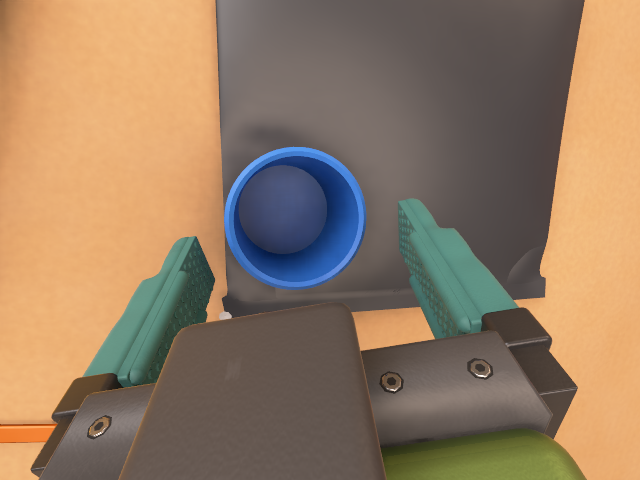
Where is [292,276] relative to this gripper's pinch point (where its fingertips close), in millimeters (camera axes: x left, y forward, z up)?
(5, 8, -18)

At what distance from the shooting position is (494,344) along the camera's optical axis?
68 mm

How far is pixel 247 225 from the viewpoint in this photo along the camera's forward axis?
200 millimetres

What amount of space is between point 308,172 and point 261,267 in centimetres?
7.2

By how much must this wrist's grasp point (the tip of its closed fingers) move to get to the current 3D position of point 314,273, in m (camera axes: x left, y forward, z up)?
(-0.006, 0.009, -0.016)

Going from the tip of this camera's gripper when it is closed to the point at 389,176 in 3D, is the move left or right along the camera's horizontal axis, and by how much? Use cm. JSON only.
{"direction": "right", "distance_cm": 5.5}

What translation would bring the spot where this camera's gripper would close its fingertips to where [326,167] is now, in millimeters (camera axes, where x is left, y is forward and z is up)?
(-12, 1, 37)

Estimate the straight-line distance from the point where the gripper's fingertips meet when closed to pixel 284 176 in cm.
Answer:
6.0

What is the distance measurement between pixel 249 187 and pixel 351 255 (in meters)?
0.08

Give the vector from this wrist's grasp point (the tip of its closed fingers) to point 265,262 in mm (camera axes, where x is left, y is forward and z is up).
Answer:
(21, 18, -11)

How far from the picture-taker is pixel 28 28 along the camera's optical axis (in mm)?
166

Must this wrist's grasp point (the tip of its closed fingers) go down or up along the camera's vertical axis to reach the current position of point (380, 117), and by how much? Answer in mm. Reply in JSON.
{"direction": "up", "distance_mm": 78}

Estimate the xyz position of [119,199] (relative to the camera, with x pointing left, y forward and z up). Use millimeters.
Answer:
(118, 190, 24)

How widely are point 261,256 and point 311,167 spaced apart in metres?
0.06

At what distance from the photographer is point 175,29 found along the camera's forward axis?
0.18 metres

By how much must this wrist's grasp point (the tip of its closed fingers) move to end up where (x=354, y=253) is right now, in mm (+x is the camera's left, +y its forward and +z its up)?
(-26, 3, -6)

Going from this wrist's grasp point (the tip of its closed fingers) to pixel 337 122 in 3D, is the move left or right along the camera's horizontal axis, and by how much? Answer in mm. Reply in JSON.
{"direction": "right", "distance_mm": 20}

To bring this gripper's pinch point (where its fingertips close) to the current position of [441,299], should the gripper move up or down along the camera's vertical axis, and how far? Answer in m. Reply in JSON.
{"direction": "down", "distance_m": 0.017}

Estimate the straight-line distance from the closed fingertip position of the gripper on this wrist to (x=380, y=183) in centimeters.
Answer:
8.4

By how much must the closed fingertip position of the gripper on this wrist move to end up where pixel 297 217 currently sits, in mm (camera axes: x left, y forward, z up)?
(5, 49, 16)
